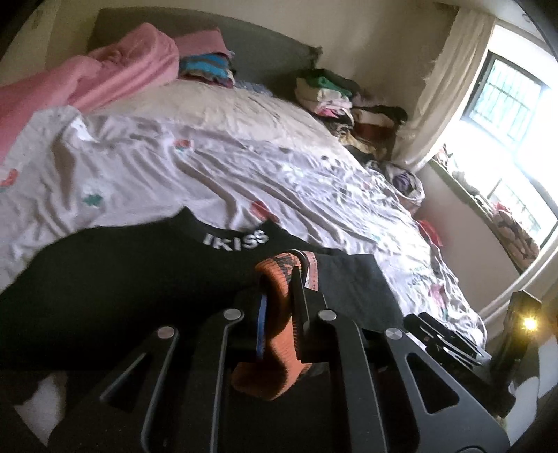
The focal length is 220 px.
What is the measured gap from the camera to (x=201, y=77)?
116.4 centimetres

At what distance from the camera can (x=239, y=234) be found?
29.5 centimetres

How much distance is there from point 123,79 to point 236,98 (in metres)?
0.662

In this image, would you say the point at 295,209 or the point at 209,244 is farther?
the point at 295,209

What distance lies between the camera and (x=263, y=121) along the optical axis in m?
0.891

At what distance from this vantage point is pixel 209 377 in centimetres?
4.6

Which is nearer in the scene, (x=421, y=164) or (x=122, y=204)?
(x=122, y=204)

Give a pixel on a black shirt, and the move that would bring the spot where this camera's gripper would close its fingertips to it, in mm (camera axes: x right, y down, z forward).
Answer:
[133,272], offset (-153, 18, 55)

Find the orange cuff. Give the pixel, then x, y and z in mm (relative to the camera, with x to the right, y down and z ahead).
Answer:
(276, 335), at (-1, 58, 99)

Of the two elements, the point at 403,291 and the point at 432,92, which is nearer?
the point at 403,291

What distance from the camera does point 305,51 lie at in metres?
1.530

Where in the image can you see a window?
(506, 105)

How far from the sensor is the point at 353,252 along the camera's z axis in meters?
0.396

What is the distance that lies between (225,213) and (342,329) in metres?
0.294

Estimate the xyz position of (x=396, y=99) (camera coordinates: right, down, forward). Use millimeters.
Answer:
(1247, -1297, 1752)

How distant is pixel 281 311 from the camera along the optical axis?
0.330 ft

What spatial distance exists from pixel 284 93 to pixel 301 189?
1.647m

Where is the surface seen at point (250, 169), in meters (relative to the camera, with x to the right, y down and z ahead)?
(-0.063, -0.118, 0.474)

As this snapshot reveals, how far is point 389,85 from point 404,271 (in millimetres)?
2516

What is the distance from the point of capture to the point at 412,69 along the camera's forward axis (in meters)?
1.565
